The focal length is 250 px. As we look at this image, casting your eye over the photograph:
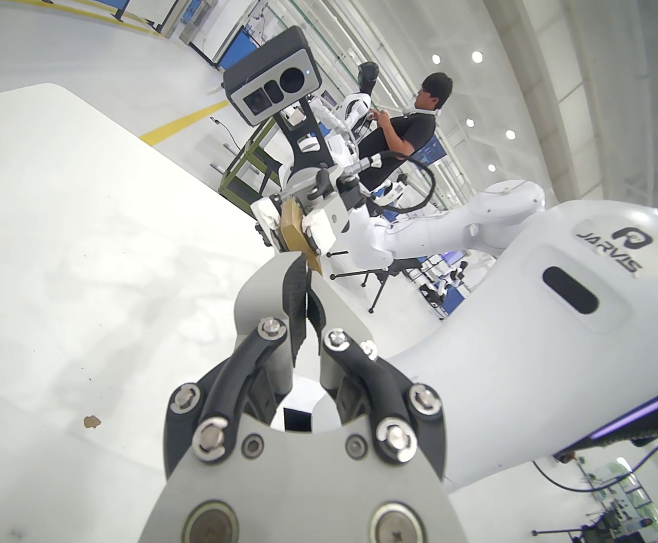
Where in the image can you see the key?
(313, 264)

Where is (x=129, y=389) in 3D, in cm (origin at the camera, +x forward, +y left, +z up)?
(25.4, 19.6, -12.4)

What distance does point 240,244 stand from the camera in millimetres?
588

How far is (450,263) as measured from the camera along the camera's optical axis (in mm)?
5334

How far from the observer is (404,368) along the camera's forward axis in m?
0.396

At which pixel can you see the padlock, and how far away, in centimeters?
(289, 232), 13.6 centimeters

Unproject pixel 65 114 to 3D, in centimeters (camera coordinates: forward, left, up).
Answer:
(41.0, 45.6, 29.6)

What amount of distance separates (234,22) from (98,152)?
5.539 m

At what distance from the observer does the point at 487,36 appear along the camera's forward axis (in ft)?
10.829

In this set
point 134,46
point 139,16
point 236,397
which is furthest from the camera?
point 139,16

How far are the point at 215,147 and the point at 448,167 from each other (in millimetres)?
5218

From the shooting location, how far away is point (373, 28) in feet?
13.556

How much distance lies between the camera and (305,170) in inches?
8.89

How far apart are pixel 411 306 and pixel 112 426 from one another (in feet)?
15.178

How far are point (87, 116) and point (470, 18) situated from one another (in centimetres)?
532.5

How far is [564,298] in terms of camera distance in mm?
258

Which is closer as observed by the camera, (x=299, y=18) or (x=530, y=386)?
(x=530, y=386)

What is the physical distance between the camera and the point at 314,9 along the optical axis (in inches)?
167.38
